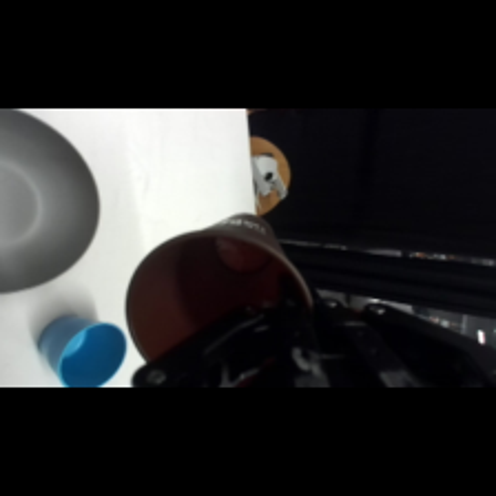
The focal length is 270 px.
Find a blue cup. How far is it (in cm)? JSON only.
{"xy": [80, 353], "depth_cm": 35.4}
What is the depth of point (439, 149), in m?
1.173
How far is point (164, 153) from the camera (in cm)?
44.8
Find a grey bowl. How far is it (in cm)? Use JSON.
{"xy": [49, 195], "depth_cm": 31.0}
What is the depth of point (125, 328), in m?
0.416
